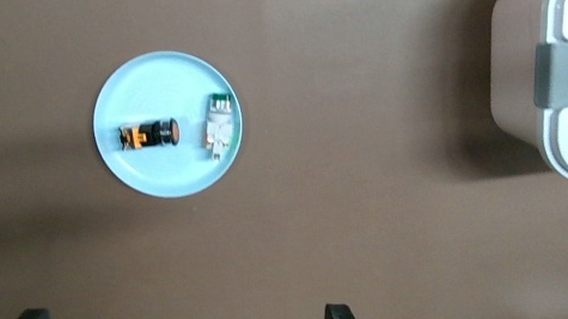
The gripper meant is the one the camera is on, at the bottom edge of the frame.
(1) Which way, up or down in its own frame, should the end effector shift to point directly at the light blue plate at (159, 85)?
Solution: up
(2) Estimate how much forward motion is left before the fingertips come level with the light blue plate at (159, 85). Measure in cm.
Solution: 42.5 cm
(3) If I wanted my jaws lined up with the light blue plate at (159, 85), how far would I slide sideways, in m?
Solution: left: 0.066 m
